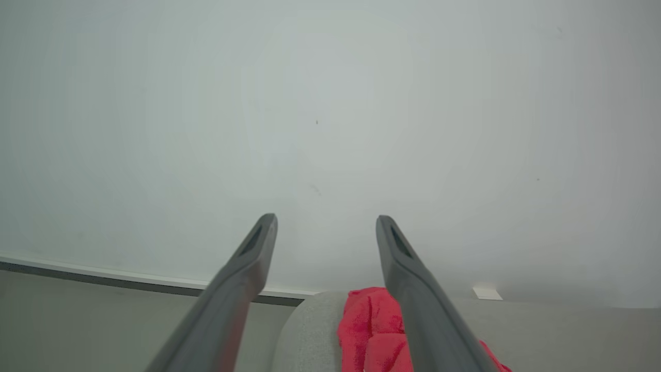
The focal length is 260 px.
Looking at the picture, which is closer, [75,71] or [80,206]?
[75,71]

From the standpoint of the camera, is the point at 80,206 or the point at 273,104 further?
the point at 80,206

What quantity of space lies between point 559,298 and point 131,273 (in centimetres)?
131.3

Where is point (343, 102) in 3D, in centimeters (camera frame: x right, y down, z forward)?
(2.6, -20.6, 50.1)

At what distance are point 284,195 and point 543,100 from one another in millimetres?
571

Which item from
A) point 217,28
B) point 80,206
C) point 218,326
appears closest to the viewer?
point 218,326

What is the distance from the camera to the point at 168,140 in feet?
1.843

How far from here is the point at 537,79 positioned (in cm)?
45.4

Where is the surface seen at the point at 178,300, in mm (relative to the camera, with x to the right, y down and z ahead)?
(-482, 302, 793)

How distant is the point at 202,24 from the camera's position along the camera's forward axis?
0.449 metres

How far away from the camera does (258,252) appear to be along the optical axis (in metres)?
0.086

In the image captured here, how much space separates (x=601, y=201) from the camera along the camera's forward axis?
1.840ft

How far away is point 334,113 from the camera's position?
513mm

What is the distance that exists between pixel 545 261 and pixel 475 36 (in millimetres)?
596

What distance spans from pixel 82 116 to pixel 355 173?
0.627m

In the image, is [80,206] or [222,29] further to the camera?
[80,206]

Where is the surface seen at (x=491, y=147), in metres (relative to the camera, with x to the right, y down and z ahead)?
(0.339, -0.122, 0.523)

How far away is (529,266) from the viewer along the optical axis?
2.202 feet

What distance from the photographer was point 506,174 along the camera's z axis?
21.58 inches

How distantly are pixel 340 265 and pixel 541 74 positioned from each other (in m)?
0.612

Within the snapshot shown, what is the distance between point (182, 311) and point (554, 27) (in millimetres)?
1090

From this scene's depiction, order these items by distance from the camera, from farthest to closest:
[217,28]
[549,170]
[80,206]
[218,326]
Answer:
[80,206]
[549,170]
[217,28]
[218,326]

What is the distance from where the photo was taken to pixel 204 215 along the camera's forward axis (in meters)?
0.658
